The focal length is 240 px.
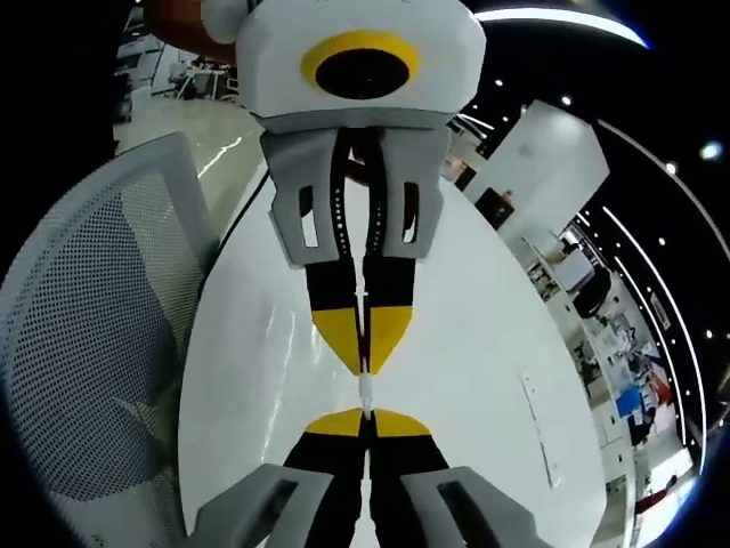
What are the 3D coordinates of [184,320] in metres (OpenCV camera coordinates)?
(-0.194, 0.028, 0.205)

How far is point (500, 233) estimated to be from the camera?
2.32 meters

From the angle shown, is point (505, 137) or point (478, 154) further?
point (478, 154)

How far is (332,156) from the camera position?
0.331 ft

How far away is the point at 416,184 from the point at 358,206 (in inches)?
17.86

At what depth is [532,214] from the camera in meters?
2.06

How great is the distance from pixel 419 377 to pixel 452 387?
6.4cm

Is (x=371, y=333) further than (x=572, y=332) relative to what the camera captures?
No

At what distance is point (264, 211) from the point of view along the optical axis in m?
0.36

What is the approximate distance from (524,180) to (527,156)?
1.127 feet

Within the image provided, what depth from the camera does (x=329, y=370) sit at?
25.2cm

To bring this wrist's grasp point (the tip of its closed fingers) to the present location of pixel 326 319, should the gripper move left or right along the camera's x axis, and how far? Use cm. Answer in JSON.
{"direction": "left", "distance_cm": 3.3}

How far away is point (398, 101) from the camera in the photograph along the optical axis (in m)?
0.06

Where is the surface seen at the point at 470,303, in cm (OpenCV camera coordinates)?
(23.5, 2.1, 50.7)

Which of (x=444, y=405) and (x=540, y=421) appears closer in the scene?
(x=444, y=405)

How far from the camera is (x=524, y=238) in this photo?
2.23 metres

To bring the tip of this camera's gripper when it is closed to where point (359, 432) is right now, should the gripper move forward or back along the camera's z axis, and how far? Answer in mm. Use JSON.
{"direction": "back", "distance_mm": 38}

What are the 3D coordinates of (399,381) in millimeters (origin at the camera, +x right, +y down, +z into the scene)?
(43, 110, 286)

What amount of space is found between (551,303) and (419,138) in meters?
2.37

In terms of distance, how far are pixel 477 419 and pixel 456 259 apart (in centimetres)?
43.2

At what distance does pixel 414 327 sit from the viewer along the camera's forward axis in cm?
36.3

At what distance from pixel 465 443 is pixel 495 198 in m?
2.63

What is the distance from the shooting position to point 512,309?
629 mm

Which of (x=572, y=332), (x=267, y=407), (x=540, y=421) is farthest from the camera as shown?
(x=572, y=332)

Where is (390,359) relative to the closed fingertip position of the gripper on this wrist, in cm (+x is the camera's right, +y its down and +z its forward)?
(2.1, 2.9, 17.5)

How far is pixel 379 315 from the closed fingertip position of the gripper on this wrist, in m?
0.04

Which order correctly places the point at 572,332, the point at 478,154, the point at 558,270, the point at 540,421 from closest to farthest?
the point at 540,421, the point at 572,332, the point at 558,270, the point at 478,154
